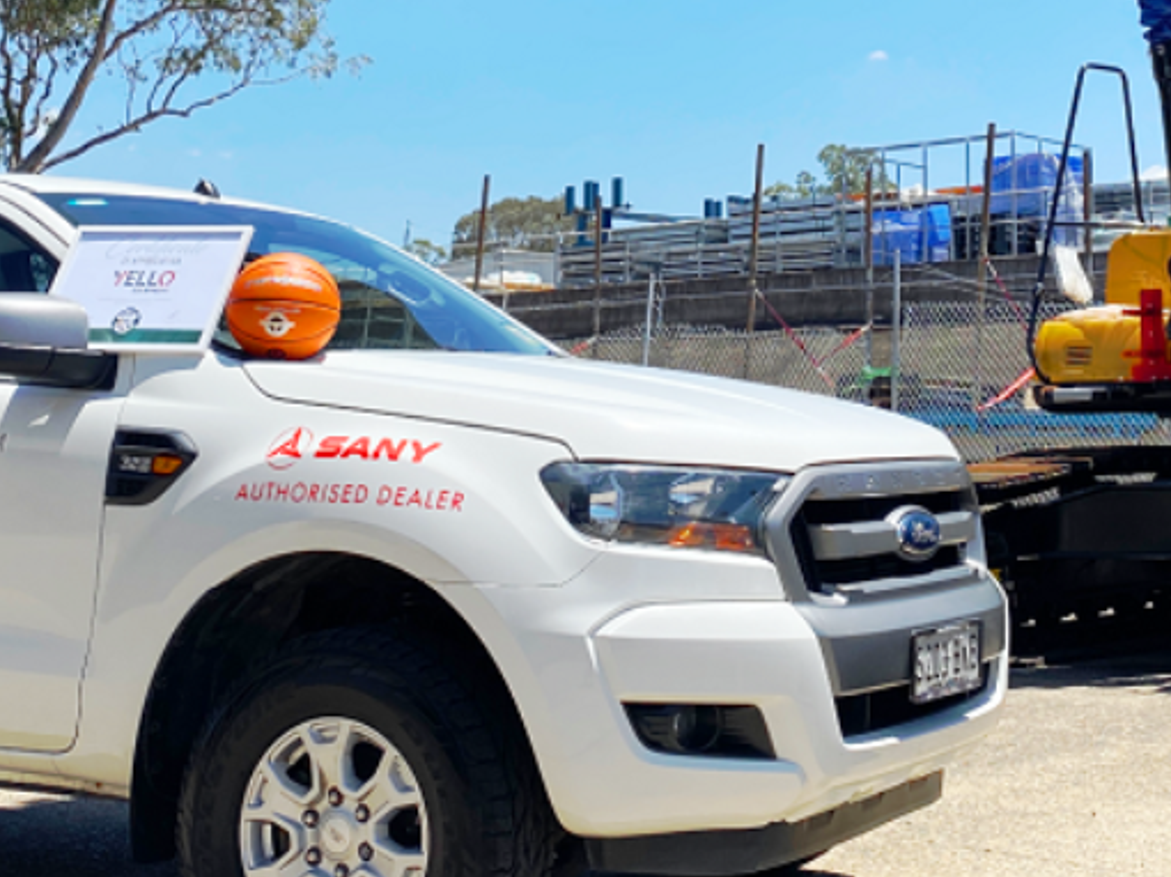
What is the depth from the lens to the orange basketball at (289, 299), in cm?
506.2
